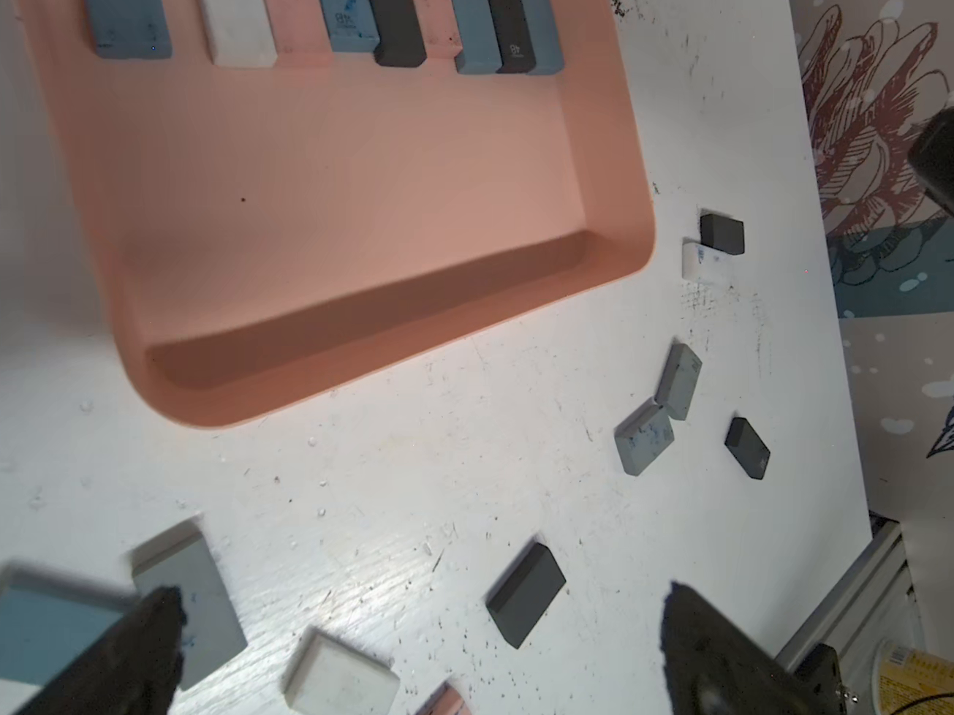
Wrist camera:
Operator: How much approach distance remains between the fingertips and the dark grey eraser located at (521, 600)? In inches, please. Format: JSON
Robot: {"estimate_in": 4}
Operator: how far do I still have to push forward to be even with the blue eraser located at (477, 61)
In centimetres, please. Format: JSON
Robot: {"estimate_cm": 23}
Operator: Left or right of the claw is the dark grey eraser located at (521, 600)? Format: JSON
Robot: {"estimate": "right"}
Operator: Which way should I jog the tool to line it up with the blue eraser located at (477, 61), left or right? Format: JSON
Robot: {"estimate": "right"}
